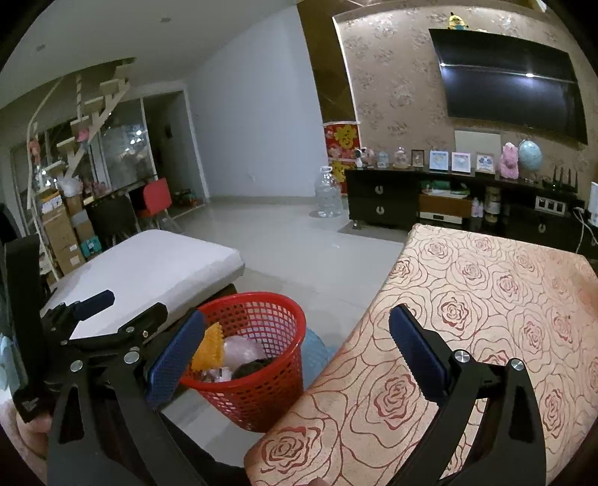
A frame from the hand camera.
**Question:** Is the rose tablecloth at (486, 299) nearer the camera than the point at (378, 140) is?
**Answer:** yes

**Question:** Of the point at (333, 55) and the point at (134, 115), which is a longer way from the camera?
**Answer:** the point at (134, 115)

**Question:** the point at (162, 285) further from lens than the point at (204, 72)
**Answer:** no

